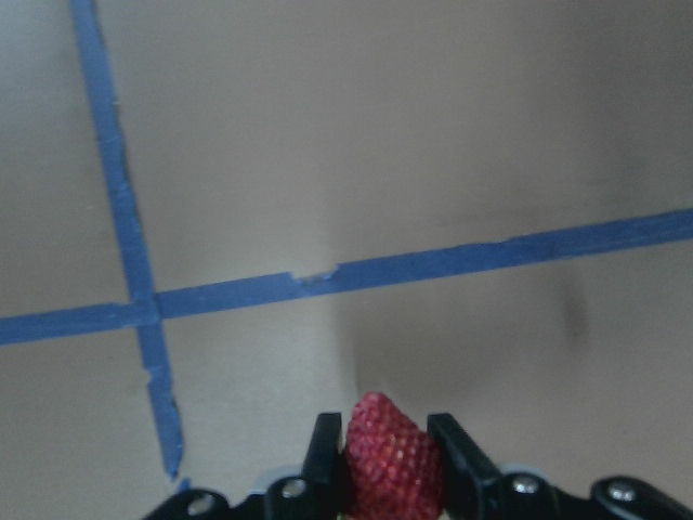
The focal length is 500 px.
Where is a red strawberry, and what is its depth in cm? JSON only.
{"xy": [393, 459], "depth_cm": 12.8}
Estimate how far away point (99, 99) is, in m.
0.174
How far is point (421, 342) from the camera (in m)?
0.175
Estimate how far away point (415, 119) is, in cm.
16.8
